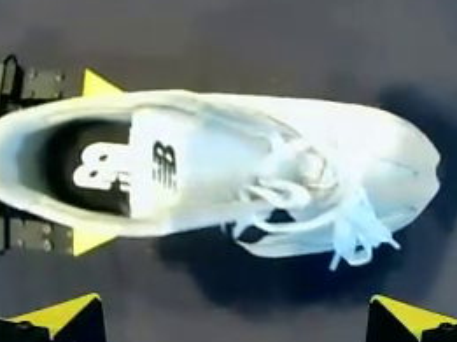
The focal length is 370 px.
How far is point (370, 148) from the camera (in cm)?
21.6
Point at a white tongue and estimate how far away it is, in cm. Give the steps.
Pixel: (189, 162)
Opposite edges: (130, 163), (260, 163)
Size in pixels = 260 − 130 = 130 px
Physical size ≈ 6.4 cm
Depth = focal length × physical size ÷ size in pixels = 370 × 6.4 ÷ 130 = 18.2 cm
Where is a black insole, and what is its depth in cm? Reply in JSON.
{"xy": [62, 156], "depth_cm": 22.3}
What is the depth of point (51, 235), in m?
0.217
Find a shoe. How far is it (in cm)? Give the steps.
Pixel: (307, 176)
Opposite edges: (200, 226), (219, 94)
Size in pixels = √((219 − 200)² + (226 − 94)²) = 133 px
Physical size ≈ 6.5 cm
Depth = focal length × physical size ÷ size in pixels = 370 × 6.5 ÷ 133 = 18.1 cm
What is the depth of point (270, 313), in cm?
27.7
